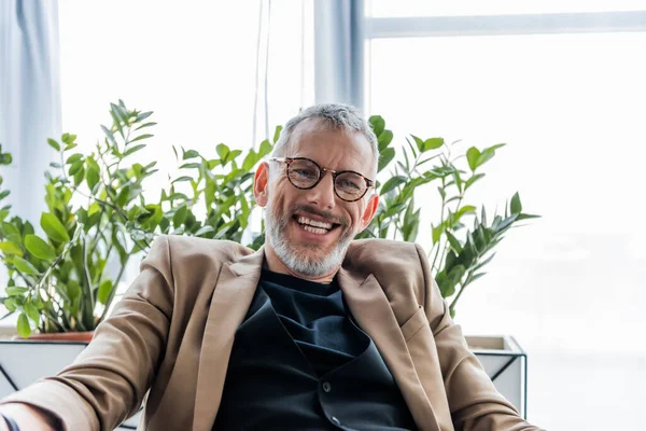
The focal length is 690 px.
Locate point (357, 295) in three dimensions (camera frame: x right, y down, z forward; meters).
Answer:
(0.08, 0.19, 1.63)

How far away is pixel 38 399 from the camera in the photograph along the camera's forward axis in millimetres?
1117

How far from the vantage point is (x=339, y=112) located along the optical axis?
168 cm

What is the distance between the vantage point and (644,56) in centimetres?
269

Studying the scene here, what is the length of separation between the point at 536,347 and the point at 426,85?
1114 millimetres

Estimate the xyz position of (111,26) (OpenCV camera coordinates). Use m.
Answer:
(-0.88, -0.79, 2.90)

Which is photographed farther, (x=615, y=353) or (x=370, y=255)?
(x=615, y=353)

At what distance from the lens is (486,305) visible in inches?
108

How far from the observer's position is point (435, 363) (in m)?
1.51

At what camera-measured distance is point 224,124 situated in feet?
9.27

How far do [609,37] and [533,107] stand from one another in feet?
1.30

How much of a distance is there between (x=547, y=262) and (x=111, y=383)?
1.91m

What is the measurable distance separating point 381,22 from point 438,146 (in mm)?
845

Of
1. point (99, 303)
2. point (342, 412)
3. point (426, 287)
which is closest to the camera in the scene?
point (342, 412)

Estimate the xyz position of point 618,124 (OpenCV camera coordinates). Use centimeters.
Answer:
(114, -35, 269)

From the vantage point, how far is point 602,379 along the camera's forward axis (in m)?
2.68

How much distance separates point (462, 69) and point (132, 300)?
1.79 meters

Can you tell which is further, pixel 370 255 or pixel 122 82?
pixel 122 82

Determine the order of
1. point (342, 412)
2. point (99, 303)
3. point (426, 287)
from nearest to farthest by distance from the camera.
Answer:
point (342, 412), point (426, 287), point (99, 303)

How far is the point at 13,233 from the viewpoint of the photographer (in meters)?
2.16

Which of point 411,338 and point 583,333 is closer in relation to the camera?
point 411,338

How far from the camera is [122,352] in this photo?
134cm

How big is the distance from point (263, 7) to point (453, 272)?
1335 mm
